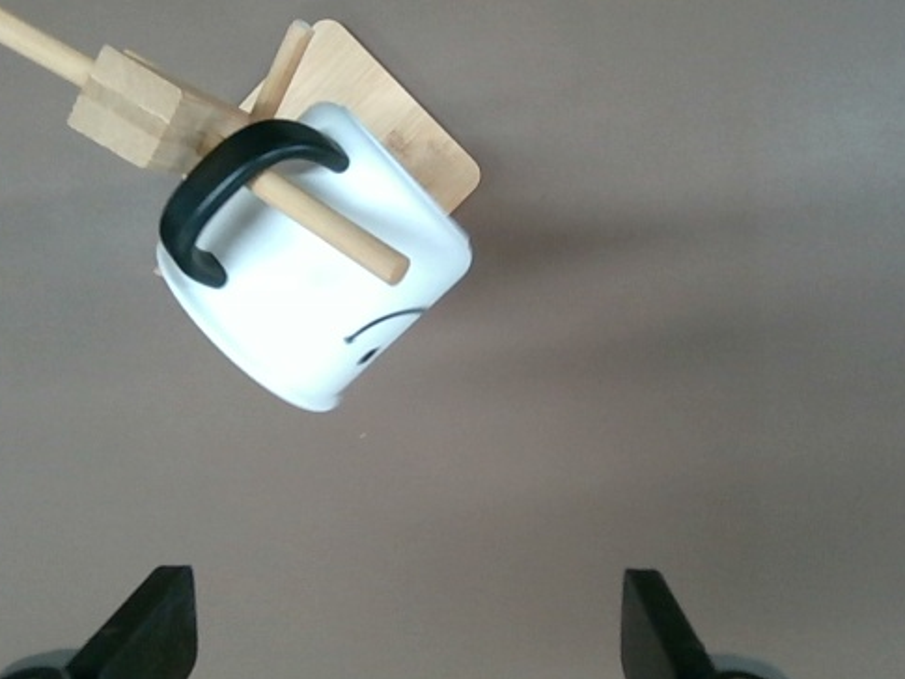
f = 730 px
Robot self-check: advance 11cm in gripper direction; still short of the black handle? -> No
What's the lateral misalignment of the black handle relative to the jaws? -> 4cm left
